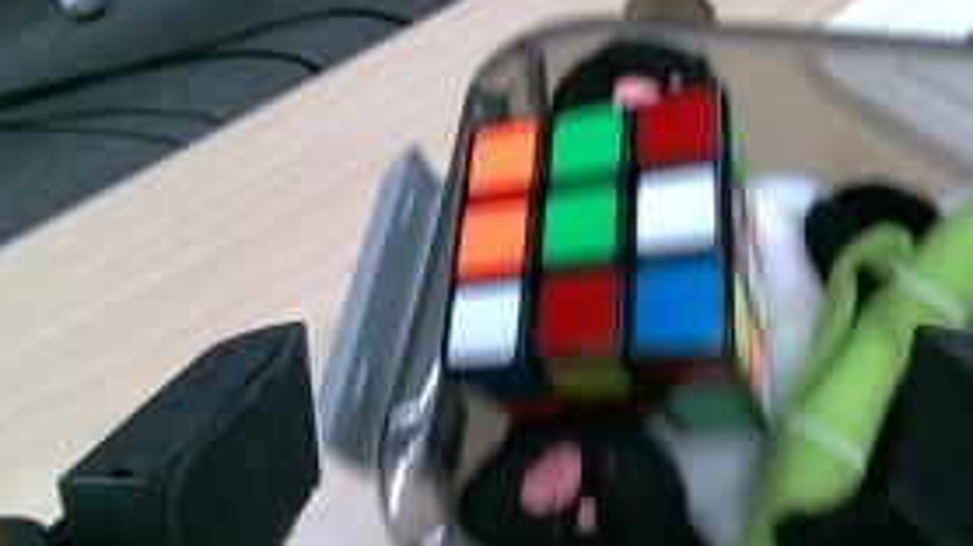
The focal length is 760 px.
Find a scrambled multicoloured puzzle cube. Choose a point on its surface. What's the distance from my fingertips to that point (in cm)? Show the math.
Where the fingertips would meet: at (603, 379), depth: about 11.4 cm
Scrambled multicoloured puzzle cube: at (603, 320), depth: about 14.3 cm
Forward = object depth - fingertip depth = 14.3 - 11.4 = 2.9 cm
Right of the fingertips: about 0.3 cm
Down from the fingertips: about -0.9 cm
Total distance = sqrt(forward^2 + right^2 + down^2) = sqrt(2.9^2 + 0.3^2 + (-0.9)^2) = 3.1 cm
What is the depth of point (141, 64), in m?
1.351
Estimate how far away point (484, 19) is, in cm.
41.6
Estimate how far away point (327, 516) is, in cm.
26.9
